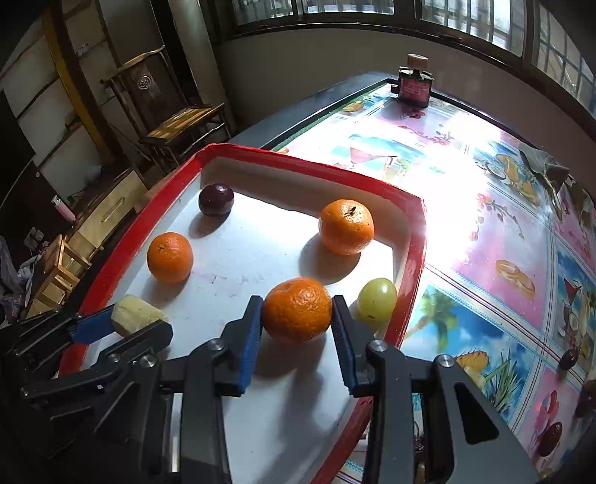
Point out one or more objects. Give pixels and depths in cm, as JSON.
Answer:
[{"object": "dark bottle", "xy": [414, 84], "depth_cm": 26.1}, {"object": "counter", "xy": [484, 231], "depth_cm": 15.4}, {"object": "dark purple passion fruit", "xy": [216, 198], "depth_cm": 17.1}, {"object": "green grape-like fruit", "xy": [376, 299], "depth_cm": 12.1}, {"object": "tangerine", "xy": [298, 309], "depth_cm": 10.3}]

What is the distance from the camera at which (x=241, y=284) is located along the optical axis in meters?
0.15

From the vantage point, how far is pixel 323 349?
12.5cm

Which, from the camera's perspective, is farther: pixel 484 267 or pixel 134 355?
pixel 484 267

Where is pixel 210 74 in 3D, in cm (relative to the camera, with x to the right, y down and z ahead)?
(-61.7, -124.4, 124.2)

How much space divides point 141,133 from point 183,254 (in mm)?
1429

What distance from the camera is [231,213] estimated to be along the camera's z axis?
0.612 ft

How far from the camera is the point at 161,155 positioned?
1112 mm

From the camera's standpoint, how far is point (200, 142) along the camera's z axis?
1.11 meters

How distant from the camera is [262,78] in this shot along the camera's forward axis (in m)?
1.24

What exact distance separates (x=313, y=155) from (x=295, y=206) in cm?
8.4

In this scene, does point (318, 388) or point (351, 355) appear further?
point (318, 388)

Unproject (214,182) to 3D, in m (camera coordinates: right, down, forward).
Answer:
(-0.079, -0.062, 0.210)

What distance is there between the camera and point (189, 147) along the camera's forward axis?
106.1 cm

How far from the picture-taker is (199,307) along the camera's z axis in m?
0.15

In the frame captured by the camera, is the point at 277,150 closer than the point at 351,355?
No

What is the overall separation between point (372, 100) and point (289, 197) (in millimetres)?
267

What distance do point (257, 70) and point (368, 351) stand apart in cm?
169.0
